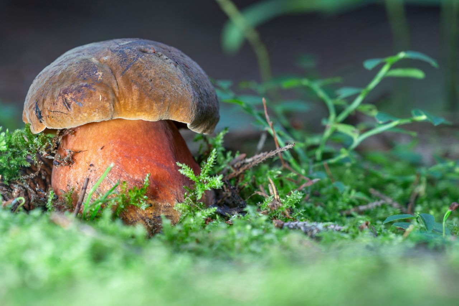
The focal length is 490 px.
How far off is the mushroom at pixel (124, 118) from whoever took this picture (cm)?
Depth: 22.5 centimeters.

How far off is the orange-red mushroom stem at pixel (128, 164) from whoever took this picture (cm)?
Depth: 22.1 centimeters.

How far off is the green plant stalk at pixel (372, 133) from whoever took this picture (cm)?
Depth: 28.2 centimeters.

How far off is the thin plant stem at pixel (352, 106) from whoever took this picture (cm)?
Depth: 30.3 centimeters.

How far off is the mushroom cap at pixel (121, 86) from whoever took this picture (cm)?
Depth: 20.4 centimeters.

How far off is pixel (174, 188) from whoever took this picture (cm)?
Depth: 22.3 centimeters.

